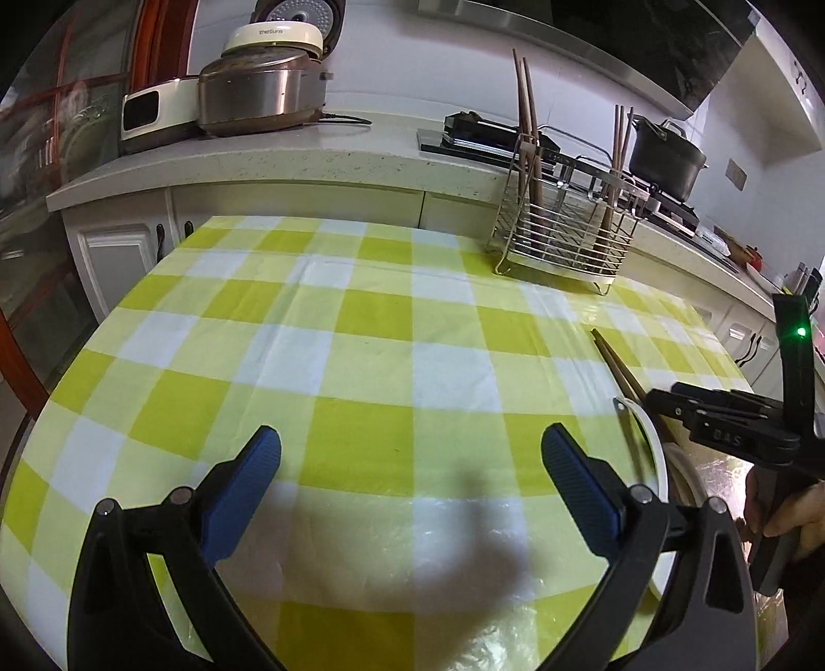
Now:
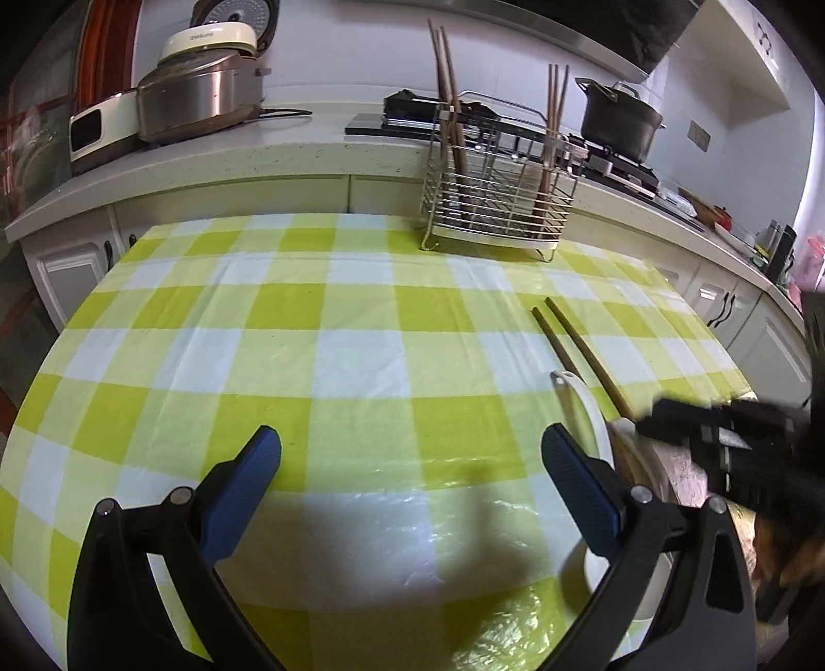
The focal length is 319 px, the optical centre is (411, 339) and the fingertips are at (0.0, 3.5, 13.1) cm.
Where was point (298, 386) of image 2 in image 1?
[399, 395]
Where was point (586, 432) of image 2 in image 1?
[642, 453]
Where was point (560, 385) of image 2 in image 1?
[621, 410]
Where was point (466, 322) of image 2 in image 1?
[542, 347]
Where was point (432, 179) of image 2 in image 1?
[508, 206]
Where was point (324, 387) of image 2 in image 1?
[425, 398]
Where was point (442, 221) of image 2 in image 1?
[516, 247]
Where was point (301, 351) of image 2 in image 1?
[398, 361]
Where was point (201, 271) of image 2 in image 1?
[277, 268]
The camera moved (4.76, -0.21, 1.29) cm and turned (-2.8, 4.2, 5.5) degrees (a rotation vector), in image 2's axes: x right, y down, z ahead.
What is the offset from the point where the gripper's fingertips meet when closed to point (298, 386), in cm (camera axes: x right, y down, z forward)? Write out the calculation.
Same point in image 1: (399, 395)
Lens distortion: too large to triangulate
Depth by eye: about 17.7 cm
Right of the camera: about -6.6 cm
Down from the camera: about 2.8 cm
Offset = (right, down, depth) - fingertips = (-6.6, 2.8, 17.7) - (0.0, 3.5, 13.1) = (-6.6, -0.7, 4.6) cm
Would closing now pinch that exact spot? no
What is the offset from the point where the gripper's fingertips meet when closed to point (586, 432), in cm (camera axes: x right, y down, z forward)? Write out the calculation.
Same point in image 1: (642, 453)
Lens distortion: too large to triangulate
Depth by eye: about 17.7 cm
Right of the camera: about 11.2 cm
Down from the camera: about 5.9 cm
Offset = (right, down, depth) - fingertips = (11.2, 5.9, 17.7) - (0.0, 3.5, 13.1) = (11.2, 2.4, 4.6) cm
Would closing now pinch that exact spot? no
